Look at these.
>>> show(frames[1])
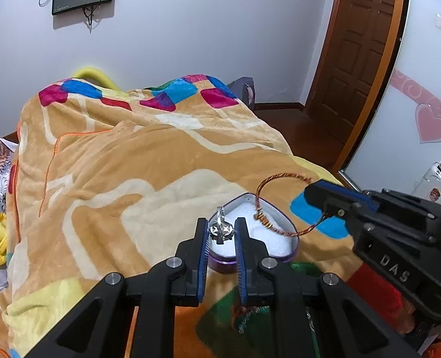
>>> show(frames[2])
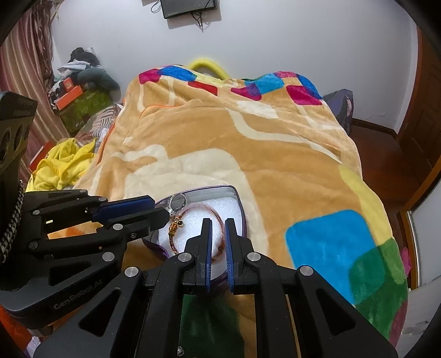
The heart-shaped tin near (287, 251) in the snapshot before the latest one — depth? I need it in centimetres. 18.7
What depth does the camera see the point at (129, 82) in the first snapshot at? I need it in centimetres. 117.3
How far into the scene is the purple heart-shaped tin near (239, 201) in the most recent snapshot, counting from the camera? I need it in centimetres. 15.2
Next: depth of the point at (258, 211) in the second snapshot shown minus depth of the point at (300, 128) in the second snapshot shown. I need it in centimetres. -22.1
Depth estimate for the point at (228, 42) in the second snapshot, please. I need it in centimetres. 94.9
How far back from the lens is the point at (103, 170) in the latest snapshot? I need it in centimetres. 24.5
